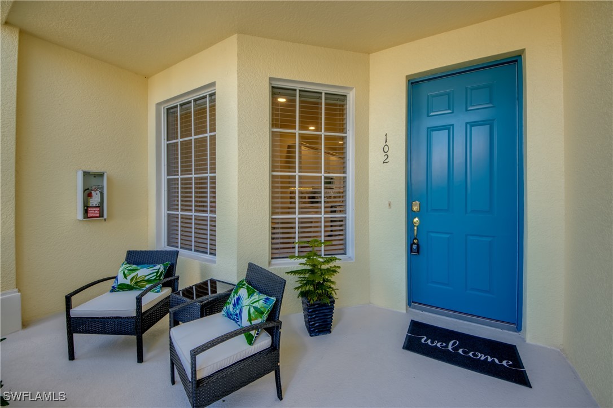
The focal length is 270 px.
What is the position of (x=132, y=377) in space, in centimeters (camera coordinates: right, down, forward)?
(-122, 122, 188)

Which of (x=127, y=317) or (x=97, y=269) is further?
(x=97, y=269)

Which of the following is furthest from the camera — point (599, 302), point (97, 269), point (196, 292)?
point (97, 269)

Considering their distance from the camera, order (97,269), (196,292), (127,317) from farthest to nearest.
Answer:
(97,269) → (196,292) → (127,317)

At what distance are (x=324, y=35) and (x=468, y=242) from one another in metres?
2.47

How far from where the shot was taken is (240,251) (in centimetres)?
269

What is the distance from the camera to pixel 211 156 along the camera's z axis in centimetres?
304

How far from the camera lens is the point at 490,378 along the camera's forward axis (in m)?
1.87

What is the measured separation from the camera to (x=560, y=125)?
2.18 m

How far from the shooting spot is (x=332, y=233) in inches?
119

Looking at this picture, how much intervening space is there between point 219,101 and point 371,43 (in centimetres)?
168

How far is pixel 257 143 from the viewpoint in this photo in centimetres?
271

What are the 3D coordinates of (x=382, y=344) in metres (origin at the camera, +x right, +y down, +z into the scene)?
(0.65, 1.20, 2.28)

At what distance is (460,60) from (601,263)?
1963 mm

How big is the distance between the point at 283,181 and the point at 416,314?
78.8 inches

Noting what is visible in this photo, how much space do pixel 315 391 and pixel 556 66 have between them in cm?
312

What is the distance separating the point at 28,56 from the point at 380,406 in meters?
4.25

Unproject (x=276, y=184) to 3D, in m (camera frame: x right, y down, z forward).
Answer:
(-0.32, -0.21, 2.89)

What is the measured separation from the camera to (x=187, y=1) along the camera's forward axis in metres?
2.16

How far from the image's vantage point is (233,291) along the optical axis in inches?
79.6

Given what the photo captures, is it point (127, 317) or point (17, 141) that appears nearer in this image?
point (127, 317)

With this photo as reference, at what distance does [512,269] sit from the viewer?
8.00 ft
